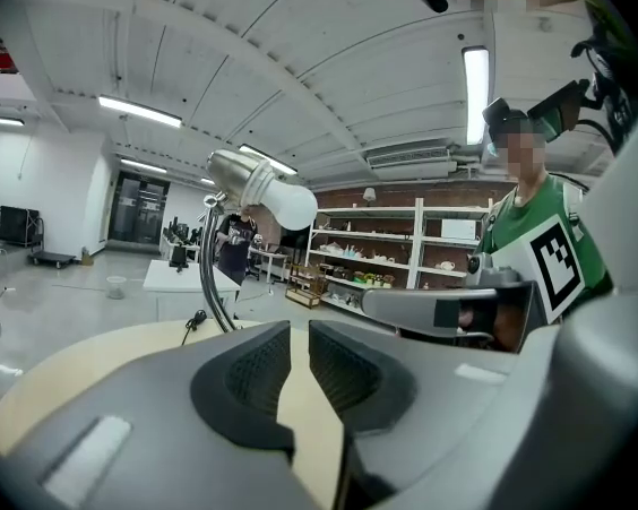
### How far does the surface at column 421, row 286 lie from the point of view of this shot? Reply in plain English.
Depth: 282 cm.

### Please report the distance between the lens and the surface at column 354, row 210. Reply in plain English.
298 cm.

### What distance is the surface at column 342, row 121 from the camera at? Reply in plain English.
205 cm from the camera.

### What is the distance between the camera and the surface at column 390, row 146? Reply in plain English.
Depth: 241 cm.

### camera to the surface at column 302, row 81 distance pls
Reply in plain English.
Depth: 137 cm.

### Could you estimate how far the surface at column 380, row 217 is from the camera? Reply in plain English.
327 cm.

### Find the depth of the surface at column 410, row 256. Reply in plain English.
Estimated at 254 cm.

